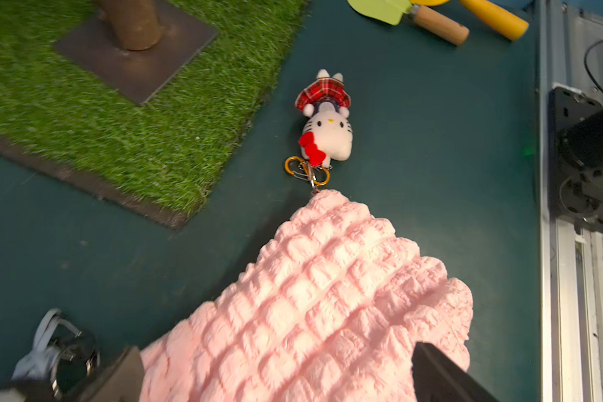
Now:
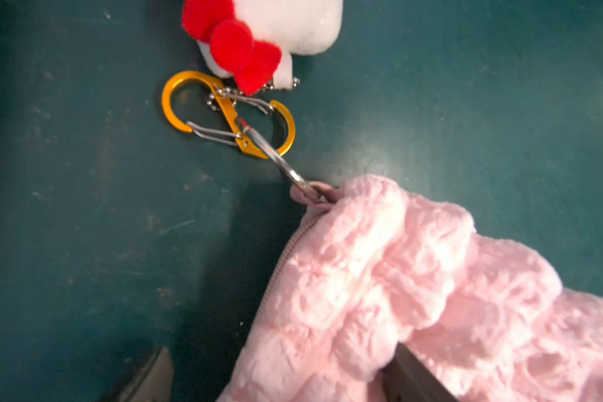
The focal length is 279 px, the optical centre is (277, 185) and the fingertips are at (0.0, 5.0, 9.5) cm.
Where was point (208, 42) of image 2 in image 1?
[304, 147]
